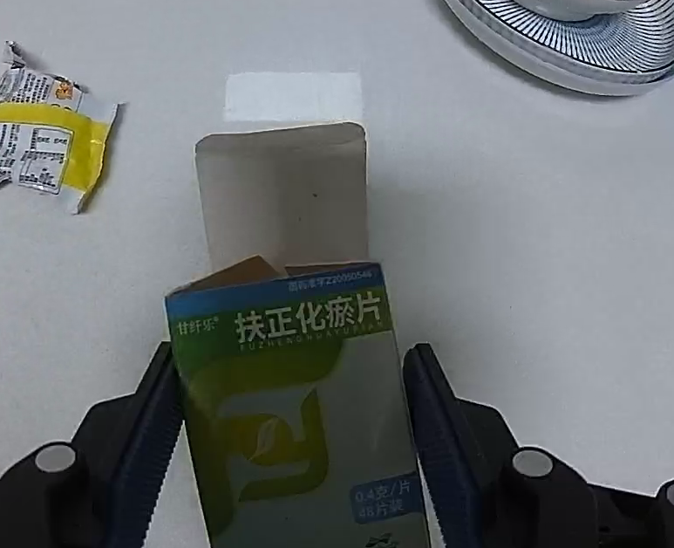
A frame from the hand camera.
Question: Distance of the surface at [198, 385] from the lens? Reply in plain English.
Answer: It's about 108mm away.

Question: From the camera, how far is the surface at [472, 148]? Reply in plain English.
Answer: Somewhere near 283mm.

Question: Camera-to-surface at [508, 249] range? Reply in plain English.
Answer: It's about 262mm away.

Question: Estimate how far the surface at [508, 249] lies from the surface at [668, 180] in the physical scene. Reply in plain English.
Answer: About 129mm, straight-line.

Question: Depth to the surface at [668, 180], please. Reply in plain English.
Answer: I'd say 284mm.

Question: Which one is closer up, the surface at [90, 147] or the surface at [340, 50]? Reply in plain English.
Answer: The surface at [90, 147], by the look of it.

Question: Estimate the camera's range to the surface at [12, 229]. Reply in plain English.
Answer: 252mm.

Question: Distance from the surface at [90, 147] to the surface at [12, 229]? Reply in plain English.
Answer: ~63mm

